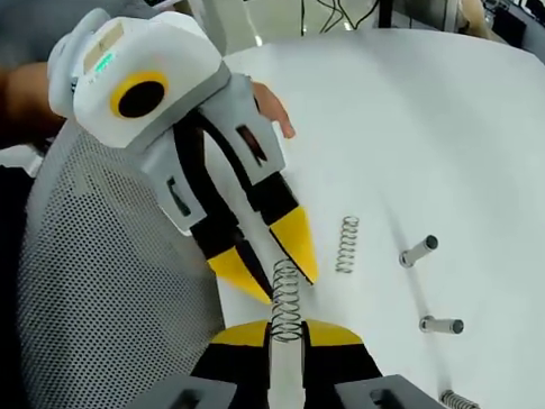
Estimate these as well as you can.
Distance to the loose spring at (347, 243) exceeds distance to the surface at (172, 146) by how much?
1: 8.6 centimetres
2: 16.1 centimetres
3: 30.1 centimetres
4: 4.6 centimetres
1
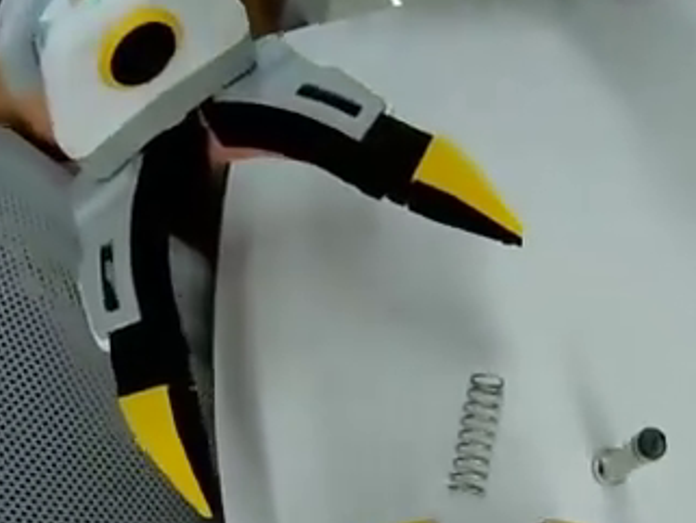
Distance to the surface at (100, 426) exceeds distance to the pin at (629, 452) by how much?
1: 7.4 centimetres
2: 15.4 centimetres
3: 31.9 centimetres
1
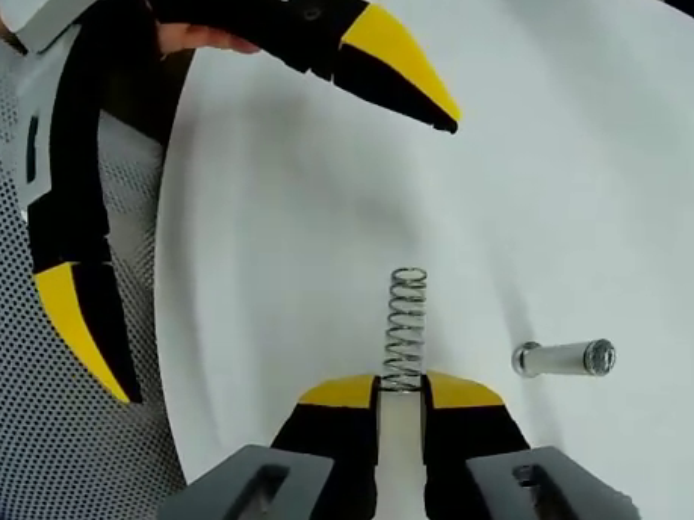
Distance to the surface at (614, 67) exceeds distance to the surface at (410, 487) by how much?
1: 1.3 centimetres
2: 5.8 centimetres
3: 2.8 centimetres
2
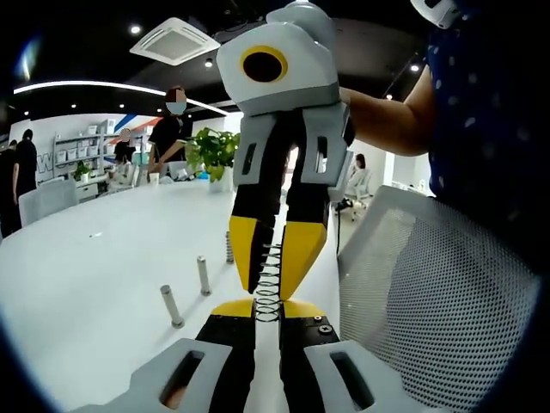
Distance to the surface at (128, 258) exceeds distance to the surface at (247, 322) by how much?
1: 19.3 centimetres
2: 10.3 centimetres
1
